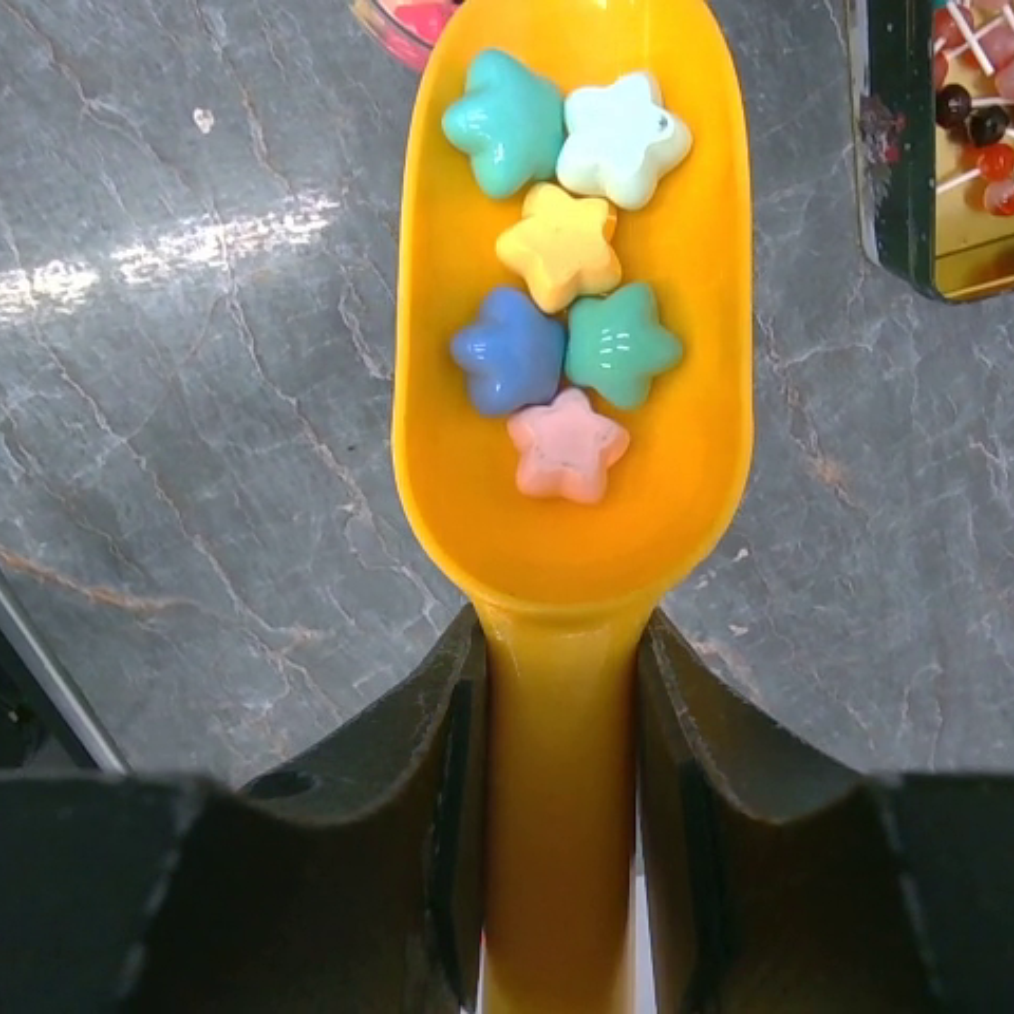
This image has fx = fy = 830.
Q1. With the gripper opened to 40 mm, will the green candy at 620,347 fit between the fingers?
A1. yep

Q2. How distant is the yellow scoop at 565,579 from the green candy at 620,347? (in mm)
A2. 42 mm

